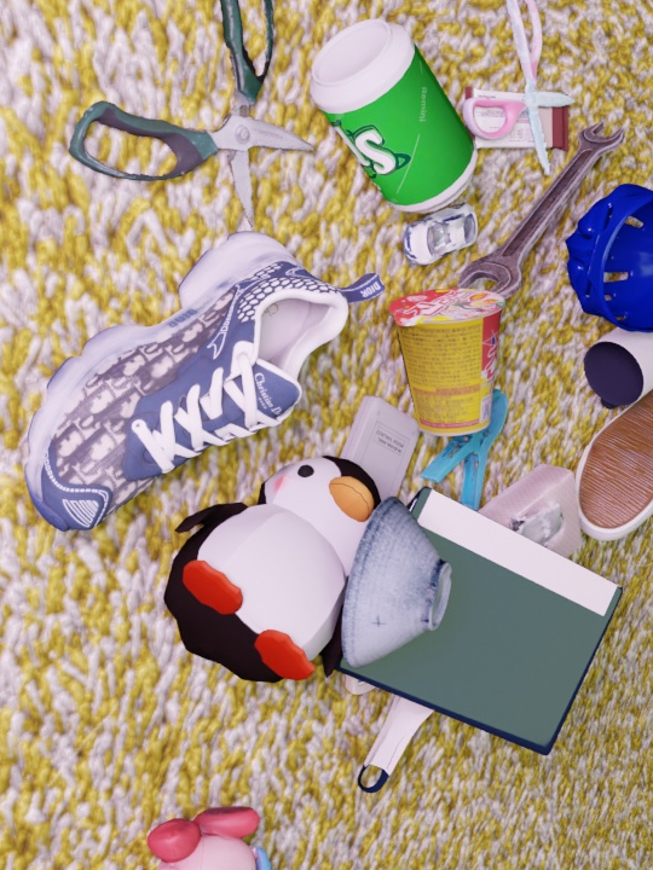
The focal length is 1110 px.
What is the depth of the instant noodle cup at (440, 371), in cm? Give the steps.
Edges: (446, 289), (446, 436)
Real span ≈ 13.0 cm
Span in the image = 436 - 289 = 147 px
Distance = focal length * real span / span in the image = 1110 * 13.0 / 147 = 98.2 cm
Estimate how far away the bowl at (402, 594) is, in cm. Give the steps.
Edges: (400, 501), (348, 666)
Real span ≈ 13.5 cm
Span in the image = sqrt((400 - 348)^2 + (666 - 501)^2) = 173 px
Distance = focal length * real span / span in the image = 1110 * 13.5 / 173 = 86.6 cm
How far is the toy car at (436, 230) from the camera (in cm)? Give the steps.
Edges: (404, 251), (476, 218)
Real span ≈ 7.1 cm
Span in the image = sqrt((476 - 404)^2 + (251 - 218)^2) = 79 px
Distance = focal length * real span / span in the image = 1110 * 7.1 / 79 = 99.8 cm
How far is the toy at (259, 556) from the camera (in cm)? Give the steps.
Edges: (295, 462), (295, 681)
Real span ≈ 17.2 cm
Span in the image = 681 - 462 = 219 px
Distance = focal length * real span / span in the image = 1110 * 17.2 / 219 = 87.2 cm
